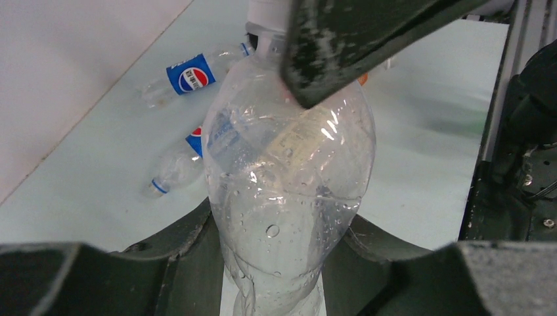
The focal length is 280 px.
How far is the spot at pixel 524,216 from me, looking through this camera? (in cm)
Answer: 33.9 centimeters
Camera distance of the spot at pixel 260,44? (in cm)
Answer: 7.8 centimeters
Please determine how far apart the spot at pixel 231,203 and the spot at pixel 316,151 are. (in cm)
Answer: 2.8 centimeters
